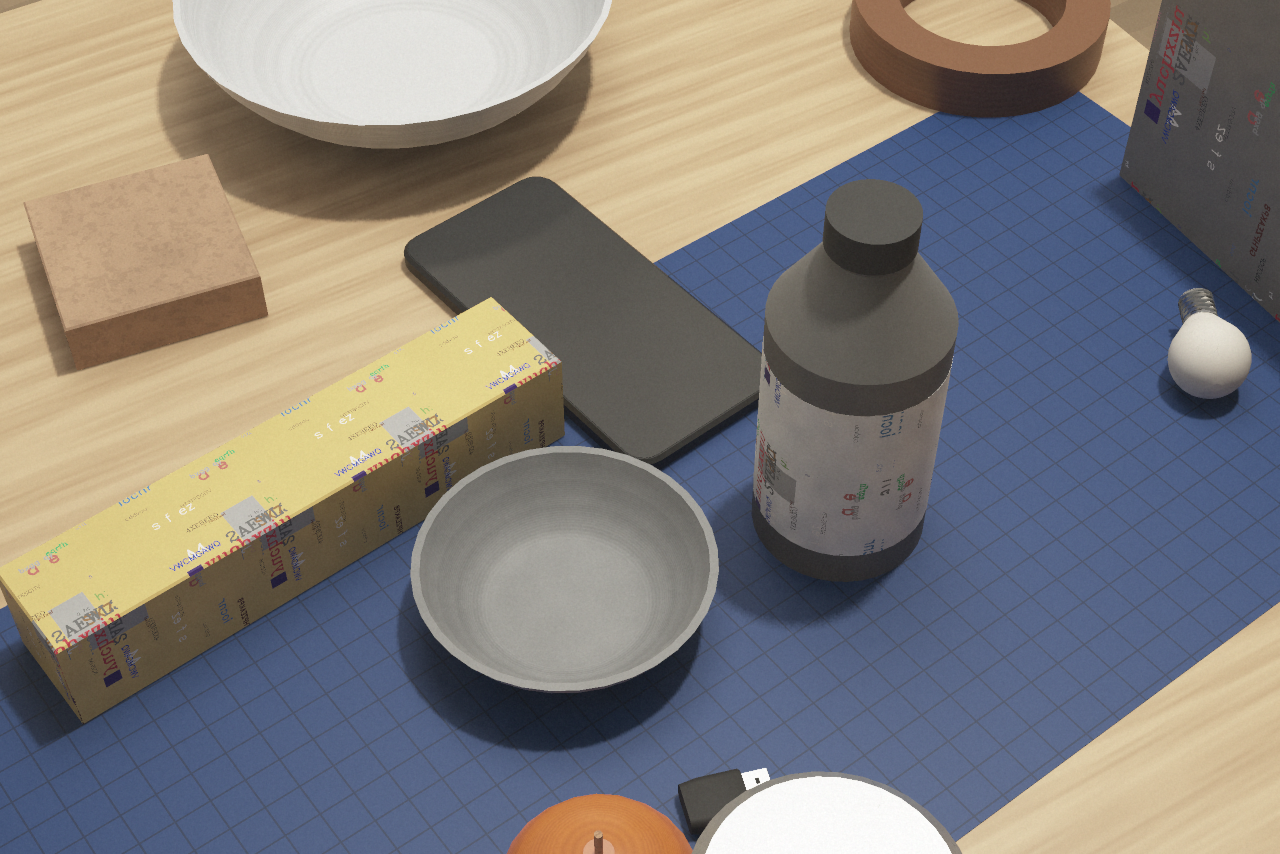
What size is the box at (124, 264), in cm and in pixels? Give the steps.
Actual size ≈ 7.6 cm
Opposite edges: (50, 286), (240, 231)
Apparent size = √((240 − 50)² + (286 − 231)²) = 198 px
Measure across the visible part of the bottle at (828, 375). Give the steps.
Actual size ≈ 6.1 cm
Opposite edges: (761, 364), (946, 395)
Apparent size = √((946 − 761)² + (395 − 364)²) = 188 px
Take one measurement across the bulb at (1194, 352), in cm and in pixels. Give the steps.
Actual size ≈ 2.9 cm
Opposite edges: (1170, 371), (1231, 324)
Apparent size = √((1231 − 1170)² + (371 − 324)²) = 77 px
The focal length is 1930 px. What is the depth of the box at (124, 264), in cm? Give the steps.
Depth = focal length × actual size ÷ apparent size = 1930 × 7.6 ÷ 198 = 74.1 cm
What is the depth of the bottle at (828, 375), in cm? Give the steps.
Depth = focal length × actual size ÷ apparent size = 1930 × 6.1 ÷ 188 = 62.6 cm
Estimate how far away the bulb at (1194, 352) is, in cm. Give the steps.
Depth = focal length × actual size ÷ apparent size = 1930 × 2.9 ÷ 77 = 72.7 cm
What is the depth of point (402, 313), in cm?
77.4
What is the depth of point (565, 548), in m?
0.689
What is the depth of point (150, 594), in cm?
62.9
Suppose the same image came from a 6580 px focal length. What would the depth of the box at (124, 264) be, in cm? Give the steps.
Depth = focal length × actual size ÷ apparent size = 6580 × 7.6 ÷ 198 = 252.6 cm
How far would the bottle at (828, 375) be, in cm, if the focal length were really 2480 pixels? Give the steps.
Depth = focal length × actual size ÷ apparent size = 2480 × 6.1 ÷ 188 = 80.5 cm
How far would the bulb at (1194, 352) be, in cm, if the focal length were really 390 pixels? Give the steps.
Depth = focal length × actual size ÷ apparent size = 390 × 2.9 ÷ 77 = 14.7 cm
